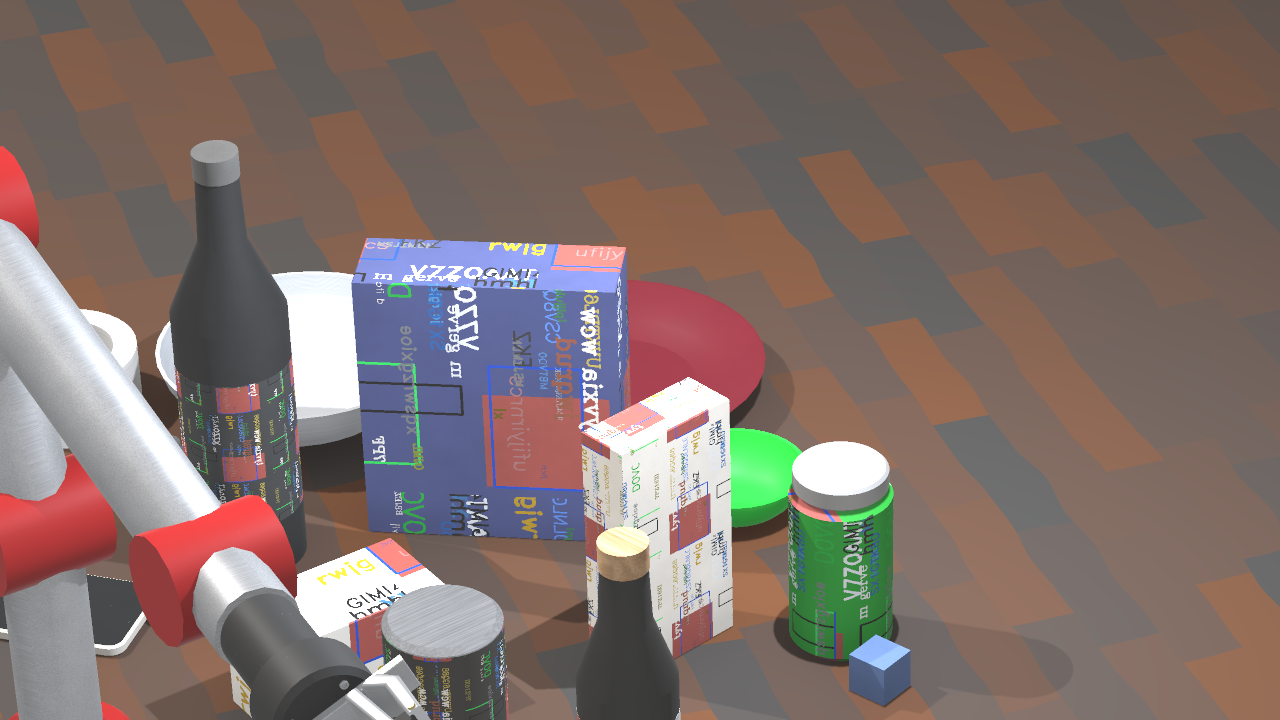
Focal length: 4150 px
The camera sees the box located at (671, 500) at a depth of 2.58 m.
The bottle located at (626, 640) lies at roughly 2.37 m from the camera.
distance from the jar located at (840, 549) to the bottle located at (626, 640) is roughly 0.26 m
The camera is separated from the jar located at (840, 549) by 2.59 m.
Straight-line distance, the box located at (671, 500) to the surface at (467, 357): 0.20 m.
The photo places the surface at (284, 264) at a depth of 3.08 m.
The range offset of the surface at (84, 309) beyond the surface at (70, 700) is 0.45 m.
